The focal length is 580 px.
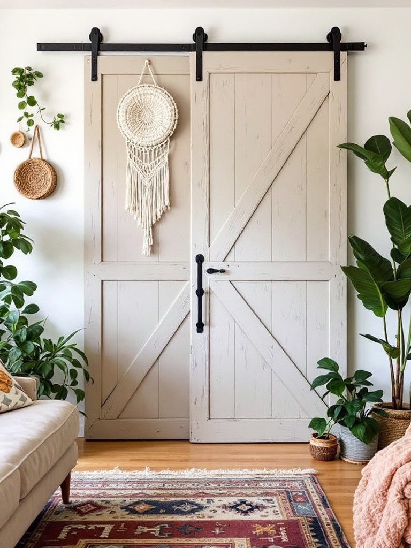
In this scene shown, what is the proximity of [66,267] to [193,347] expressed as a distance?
993 millimetres

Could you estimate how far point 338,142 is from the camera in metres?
3.73

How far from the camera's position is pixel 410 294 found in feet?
11.3

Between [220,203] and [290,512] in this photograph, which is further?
[220,203]

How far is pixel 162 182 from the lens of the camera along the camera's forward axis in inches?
149

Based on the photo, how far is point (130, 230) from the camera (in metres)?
3.80

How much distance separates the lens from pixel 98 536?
2377 millimetres

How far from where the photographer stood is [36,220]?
12.6ft

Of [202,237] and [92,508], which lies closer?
[92,508]

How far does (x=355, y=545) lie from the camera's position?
2.29 metres

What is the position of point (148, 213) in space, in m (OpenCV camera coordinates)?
(-0.37, -0.40, 3.78)

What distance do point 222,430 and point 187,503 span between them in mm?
1051

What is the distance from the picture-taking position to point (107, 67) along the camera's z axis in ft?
12.4

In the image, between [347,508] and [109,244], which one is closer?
[347,508]

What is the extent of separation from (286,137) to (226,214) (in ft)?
2.06

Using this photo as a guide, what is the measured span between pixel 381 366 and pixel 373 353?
99 millimetres

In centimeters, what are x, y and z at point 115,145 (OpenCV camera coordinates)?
(-59, -84, 379)

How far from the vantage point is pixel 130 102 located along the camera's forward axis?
3736 millimetres

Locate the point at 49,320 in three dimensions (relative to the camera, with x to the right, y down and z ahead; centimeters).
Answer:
(-104, 31, 385)

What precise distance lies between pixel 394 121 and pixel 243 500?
2240 mm

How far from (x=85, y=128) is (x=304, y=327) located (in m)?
1.92
